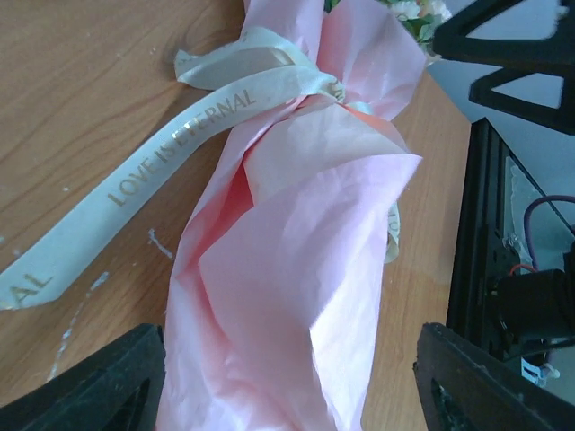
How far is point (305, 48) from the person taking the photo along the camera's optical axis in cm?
21.4

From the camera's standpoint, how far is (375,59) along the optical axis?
10.05 inches

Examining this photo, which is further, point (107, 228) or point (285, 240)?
point (107, 228)

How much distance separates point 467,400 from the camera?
68 mm

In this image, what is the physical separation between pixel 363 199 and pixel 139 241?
0.118m

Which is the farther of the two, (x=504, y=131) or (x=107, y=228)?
(x=504, y=131)

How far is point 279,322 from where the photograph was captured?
0.133 metres

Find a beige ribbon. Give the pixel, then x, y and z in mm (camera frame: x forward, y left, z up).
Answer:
(180,135), at (209, 62, 49)

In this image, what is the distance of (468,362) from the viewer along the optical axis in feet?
0.224

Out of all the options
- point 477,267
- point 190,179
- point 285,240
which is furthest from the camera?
point 477,267

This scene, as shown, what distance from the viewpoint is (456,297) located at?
1.117 feet

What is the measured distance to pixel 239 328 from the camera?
0.488ft

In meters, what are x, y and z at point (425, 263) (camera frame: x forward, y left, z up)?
(0.330, -0.132, -0.044)

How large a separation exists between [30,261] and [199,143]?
4.29 inches

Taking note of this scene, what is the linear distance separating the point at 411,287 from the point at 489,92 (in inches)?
6.62

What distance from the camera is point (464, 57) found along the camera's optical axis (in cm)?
18.8

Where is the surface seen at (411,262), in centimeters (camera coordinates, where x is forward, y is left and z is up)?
(31.7, -11.5, -4.2)

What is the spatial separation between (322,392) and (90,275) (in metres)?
0.119
